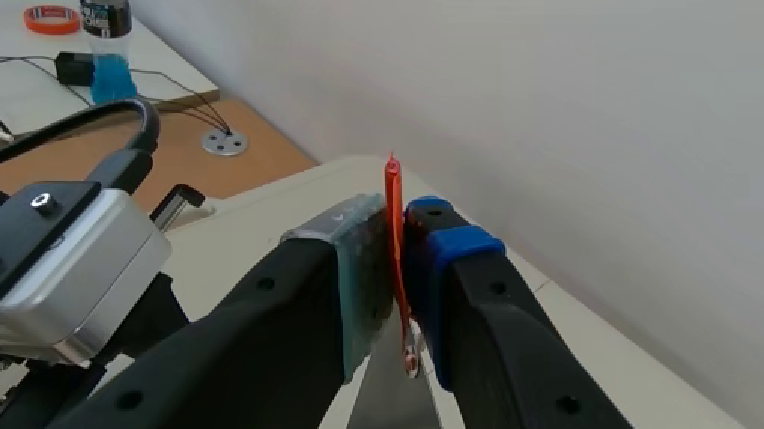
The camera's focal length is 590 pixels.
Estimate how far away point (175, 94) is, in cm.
106.8
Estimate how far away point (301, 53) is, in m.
0.963
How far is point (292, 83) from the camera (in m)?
1.007
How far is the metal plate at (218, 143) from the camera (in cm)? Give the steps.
Real span ≈ 7.5 cm
Edge pixels: (201, 140), (246, 147)
Span in the image = √((246 − 201)² + (147 − 140)²) = 46 px
Distance = focal length × real span / span in the image = 590 × 7.5 / 46 = 96.2 cm
